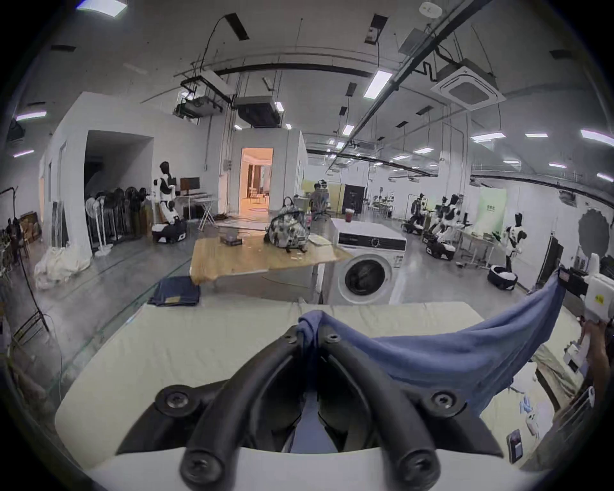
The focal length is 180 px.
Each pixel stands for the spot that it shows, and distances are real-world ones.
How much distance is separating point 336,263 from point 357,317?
61.6 centimetres

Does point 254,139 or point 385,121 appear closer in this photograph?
point 254,139

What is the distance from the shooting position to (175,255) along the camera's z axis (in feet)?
8.11

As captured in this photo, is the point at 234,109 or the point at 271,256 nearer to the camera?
the point at 271,256

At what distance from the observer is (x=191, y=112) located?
370.4 cm

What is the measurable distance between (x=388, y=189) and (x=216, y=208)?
22.081ft

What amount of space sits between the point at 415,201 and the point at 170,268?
7.46m

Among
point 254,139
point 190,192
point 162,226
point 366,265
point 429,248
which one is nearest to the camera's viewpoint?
point 366,265

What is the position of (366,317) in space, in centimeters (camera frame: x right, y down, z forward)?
(29.9, 36.2, 84.6)

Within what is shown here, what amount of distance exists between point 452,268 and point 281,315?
404.8cm

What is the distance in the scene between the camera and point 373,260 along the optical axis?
55.49 inches

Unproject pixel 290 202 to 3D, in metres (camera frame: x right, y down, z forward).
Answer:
(-0.112, -0.293, 1.190)

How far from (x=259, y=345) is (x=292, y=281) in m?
1.64

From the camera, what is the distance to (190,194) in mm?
4453

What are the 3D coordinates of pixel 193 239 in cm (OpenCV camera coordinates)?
(-231.6, -13.8, 326.8)

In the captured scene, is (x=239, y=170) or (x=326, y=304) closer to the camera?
(x=326, y=304)

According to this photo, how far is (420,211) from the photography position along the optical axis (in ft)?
19.25

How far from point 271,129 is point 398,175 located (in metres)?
5.46

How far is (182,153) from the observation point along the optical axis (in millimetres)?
4058

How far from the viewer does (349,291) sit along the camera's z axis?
4.964 ft

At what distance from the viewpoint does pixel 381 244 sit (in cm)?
134.9

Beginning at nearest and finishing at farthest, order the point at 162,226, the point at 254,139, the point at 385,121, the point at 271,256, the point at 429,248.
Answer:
the point at 271,256 → the point at 162,226 → the point at 429,248 → the point at 254,139 → the point at 385,121

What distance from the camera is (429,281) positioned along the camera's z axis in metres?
2.61
